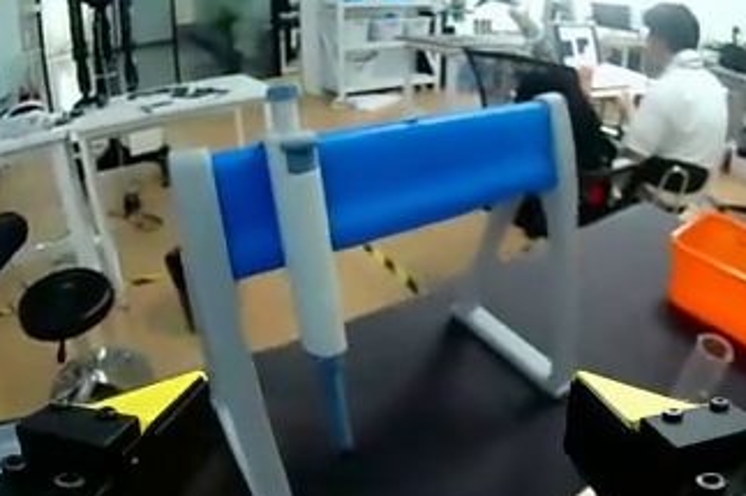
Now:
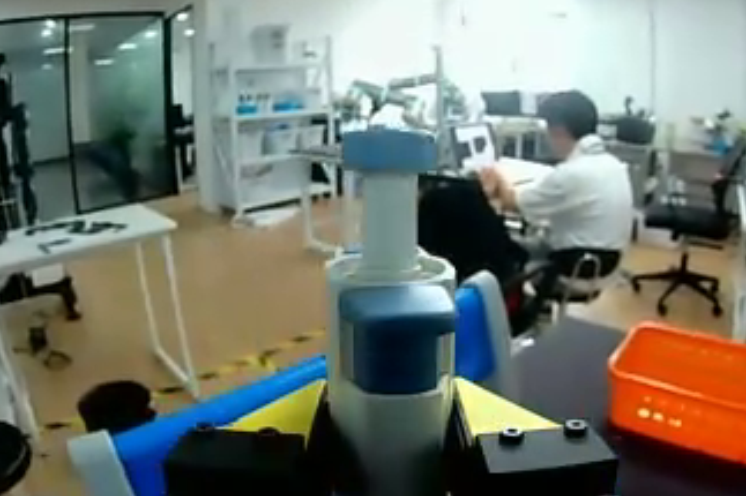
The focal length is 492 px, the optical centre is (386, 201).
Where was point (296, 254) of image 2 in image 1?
hidden
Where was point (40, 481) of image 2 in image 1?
[118, 330]
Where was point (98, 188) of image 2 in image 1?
[200, 67]
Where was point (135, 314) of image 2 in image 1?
hidden
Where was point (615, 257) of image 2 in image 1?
[703, 175]
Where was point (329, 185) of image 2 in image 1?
[432, 77]
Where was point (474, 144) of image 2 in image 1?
[577, 44]
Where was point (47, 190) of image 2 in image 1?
[149, 67]
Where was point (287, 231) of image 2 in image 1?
[388, 116]
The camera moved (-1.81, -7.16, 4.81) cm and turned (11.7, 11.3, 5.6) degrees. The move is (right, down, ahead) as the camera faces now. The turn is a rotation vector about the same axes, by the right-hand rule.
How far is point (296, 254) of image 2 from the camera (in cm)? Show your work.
In image 1: hidden, so can't triangulate
Estimated depth ≈ 353.7 cm
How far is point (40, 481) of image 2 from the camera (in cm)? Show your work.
In image 1: (118, 330)
Lens distortion: too large to triangulate
Estimated depth ≈ 118.1 cm
